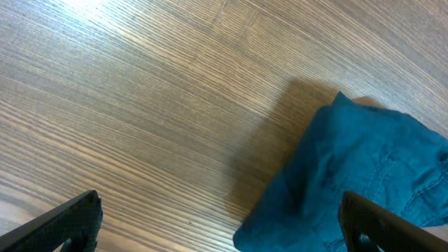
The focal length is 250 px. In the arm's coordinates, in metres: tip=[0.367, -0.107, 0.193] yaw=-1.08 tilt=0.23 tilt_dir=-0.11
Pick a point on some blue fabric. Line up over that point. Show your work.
Blue fabric: at (368, 153)
Spot straight below the gripper: (199, 99)
Error right in the image ≈ 0.185 m
Error up in the image ≈ -0.052 m
Image right, in the arm's axes = (cos(yaw), sin(yaw)) = (cos(-1.08), sin(-1.08)) = (0.471, -0.882)
Image up, in the arm's axes = (-sin(yaw), cos(yaw)) = (0.882, 0.471)
Move = error right × image right + error up × image up = 0.185 × (0.471, -0.882) + (-0.052) × (0.882, 0.471) = (0.041, -0.188) m
Goal = tip + move = (0.367, -0.107) + (0.041, -0.188) = (0.408, -0.295) m
Length of the move = √(0.041² + (-0.188)²) = 0.192 m
Lined up before moving (within 0.02 m)? 0.192 ≥ 0.02, so no
